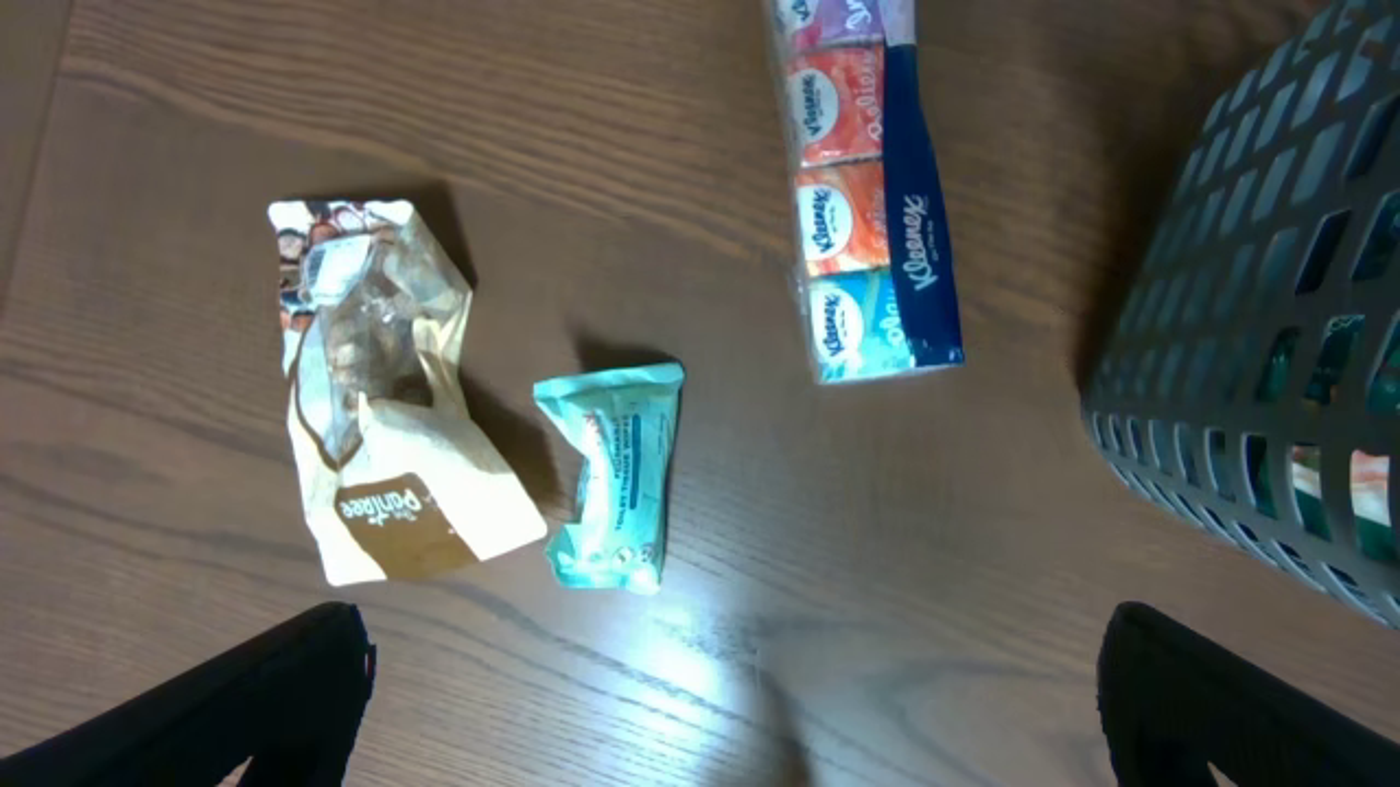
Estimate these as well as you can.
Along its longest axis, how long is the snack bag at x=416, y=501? 226 millimeters.
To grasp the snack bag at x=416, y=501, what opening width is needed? 108 millimeters.
